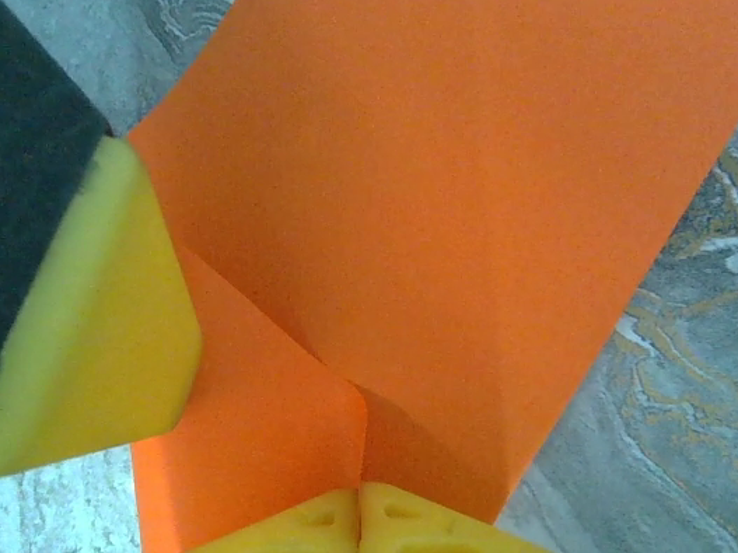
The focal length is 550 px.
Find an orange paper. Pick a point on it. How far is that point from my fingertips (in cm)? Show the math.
Where the fingertips would meet: pixel (360, 514), depth ≈ 9.3 cm
Orange paper: pixel (439, 170), depth ≈ 10.1 cm
Forward = object depth − fingertip depth = 10.1 − 9.3 = 0.8 cm
Right of the fingertips ≈ 1.4 cm
Down from the fingertips ≈ -6.1 cm
Straight-line distance = √(forward² + right² + down²) = √(0.8² + 1.4² + (-6.1)²) = 6.3 cm
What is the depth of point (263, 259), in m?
0.107
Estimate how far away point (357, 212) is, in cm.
10.4
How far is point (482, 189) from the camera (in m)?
0.098
